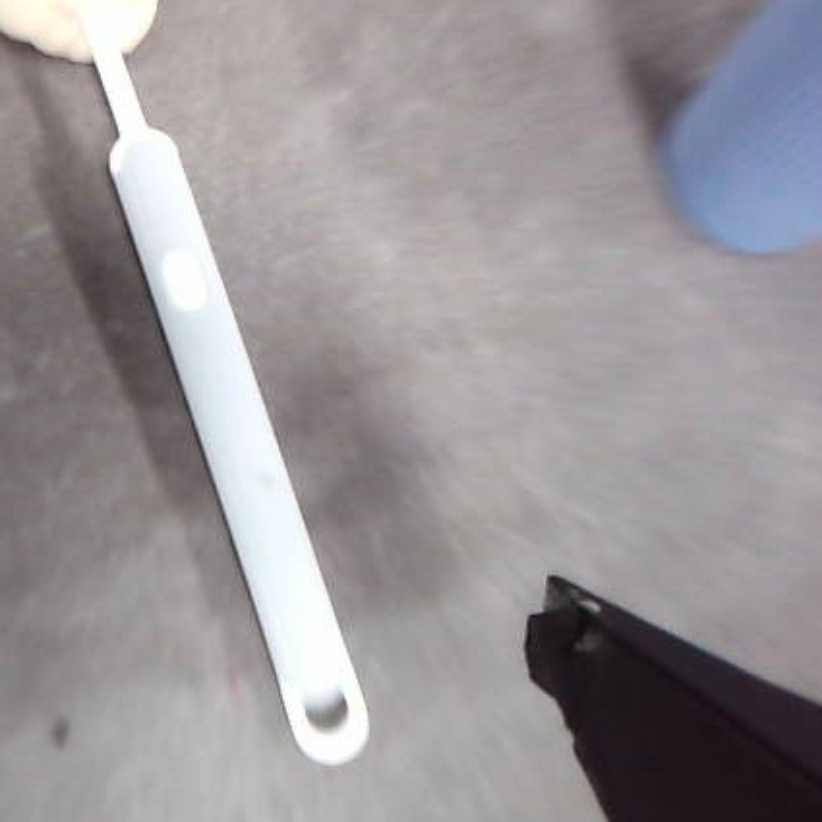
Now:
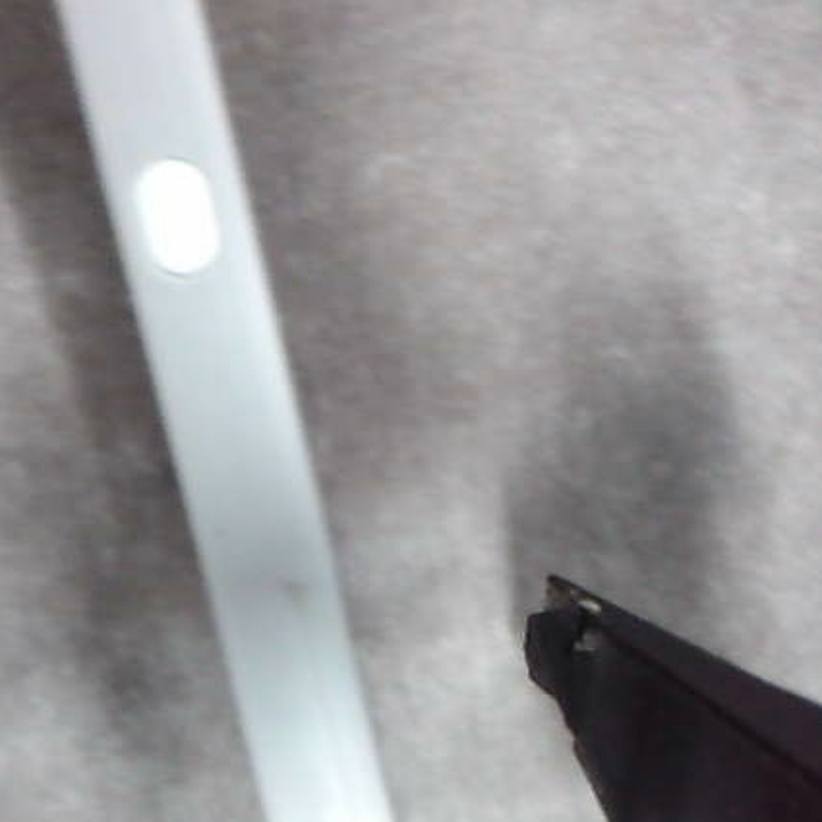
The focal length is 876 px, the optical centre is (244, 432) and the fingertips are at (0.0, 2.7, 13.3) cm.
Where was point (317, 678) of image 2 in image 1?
[285, 535]
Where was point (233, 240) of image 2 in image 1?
[214, 293]
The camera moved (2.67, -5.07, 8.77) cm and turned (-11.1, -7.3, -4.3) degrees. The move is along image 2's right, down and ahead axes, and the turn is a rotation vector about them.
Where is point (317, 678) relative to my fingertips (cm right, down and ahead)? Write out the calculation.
In image 1: (285, 535)
Lens distortion: small
Corrected for the turn = (285, 535) rotated by (11.1, 7.3, 4.3) degrees = (396, 372)
Parallax in y = 372 - 678 = -306 px
Pixels from centre = 372 - 432 = -60 px
Depth = (focal length * move down - pixels from centre * move ahead) / parallax = (876 * (-5.07) - (-60) * 8.77) / (-306) = (-4441.32 - (-526.2)) / (-306) = -3915.12 / (-306) = 12.8 cm
Right of the camera = (x - centre x) * depth / focal length = (317 - 244) * 12.8 / 876 = 1.1 cm
Down from the camera = (y - centre y) * depth / focal length = (678 - 432) * 12.8 / 876 = 3.6 cm
Offset = (right, down, depth) - fingertips = (1.1, 3.6, 12.8) - (0.0, 2.7, 13.3) = (1.1, 0.9, -0.5) cm
Is that point where the fingertips would close? yes
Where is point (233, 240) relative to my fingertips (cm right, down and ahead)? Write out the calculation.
In image 1: (214, 293)
Lens distortion: small
Corrected for the turn = (214, 293) rotated by (11.1, 7.3, 4.3) degrees = (345, 112)
Parallax in y = 112 - 240 = -128 px
Pixels from centre = 112 - 432 = -320 px
Depth = (focal length * move down - pixels from centre * move ahead) / parallax = (876 * (-5.07) - (-320) * 8.77) / (-128) = (-4441.32 - (-2806.4)) / (-128) = -1634.92 / (-128) = 12.8 cm
Right of the camera = (x - centre x) * depth / focal length = (233 - 244) * 12.8 / 876 = -0.2 cm
Down from the camera = (y - centre y) * depth / focal length = (240 - 432) * 12.8 / 876 = -2.8 cm
Offset = (right, down, depth) - fingertips = (-0.2, -2.8, 12.8) - (0.0, 2.7, 13.3) = (-0.2, -5.5, -0.5) cm
Is that point where the fingertips would close? no
